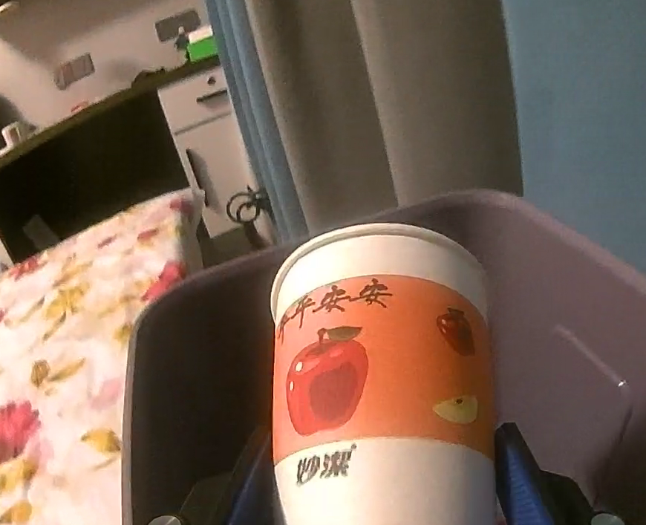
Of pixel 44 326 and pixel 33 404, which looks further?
pixel 44 326

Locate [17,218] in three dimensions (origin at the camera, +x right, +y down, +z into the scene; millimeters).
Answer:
(-1094, -194, 1370)

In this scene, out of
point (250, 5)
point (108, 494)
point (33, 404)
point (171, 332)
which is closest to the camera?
point (108, 494)

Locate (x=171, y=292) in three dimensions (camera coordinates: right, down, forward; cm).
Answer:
(-8.6, 1.5, 25.0)

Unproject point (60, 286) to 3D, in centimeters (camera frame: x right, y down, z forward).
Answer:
(-29.0, 1.6, 44.5)

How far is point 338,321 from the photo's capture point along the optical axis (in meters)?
0.108

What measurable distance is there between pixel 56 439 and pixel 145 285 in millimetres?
165

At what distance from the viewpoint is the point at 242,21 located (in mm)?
441

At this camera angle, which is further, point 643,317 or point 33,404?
point 33,404

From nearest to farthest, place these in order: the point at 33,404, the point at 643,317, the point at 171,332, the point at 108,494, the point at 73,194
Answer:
the point at 643,317 → the point at 108,494 → the point at 171,332 → the point at 33,404 → the point at 73,194

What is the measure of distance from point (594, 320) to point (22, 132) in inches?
69.80

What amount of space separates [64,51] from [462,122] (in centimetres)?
189.8

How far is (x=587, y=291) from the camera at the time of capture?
8.23 inches

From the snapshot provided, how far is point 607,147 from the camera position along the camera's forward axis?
173 millimetres

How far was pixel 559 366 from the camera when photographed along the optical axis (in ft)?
0.806

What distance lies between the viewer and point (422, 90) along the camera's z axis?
0.909ft

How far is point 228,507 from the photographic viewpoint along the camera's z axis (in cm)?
7.8

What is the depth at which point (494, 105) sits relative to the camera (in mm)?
257

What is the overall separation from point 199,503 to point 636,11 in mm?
208

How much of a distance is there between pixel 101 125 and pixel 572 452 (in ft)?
5.007

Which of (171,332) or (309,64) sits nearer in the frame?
(171,332)

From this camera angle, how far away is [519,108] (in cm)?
22.9

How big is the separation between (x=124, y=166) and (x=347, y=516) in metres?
1.545
